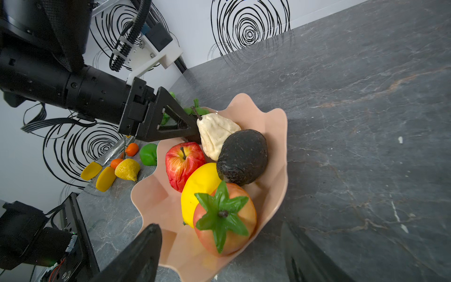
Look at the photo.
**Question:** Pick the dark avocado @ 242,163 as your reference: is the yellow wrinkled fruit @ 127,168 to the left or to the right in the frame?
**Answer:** left

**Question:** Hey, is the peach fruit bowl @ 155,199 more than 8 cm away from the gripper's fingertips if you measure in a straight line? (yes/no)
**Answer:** yes

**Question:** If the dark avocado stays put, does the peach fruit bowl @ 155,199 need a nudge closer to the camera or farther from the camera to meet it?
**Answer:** closer

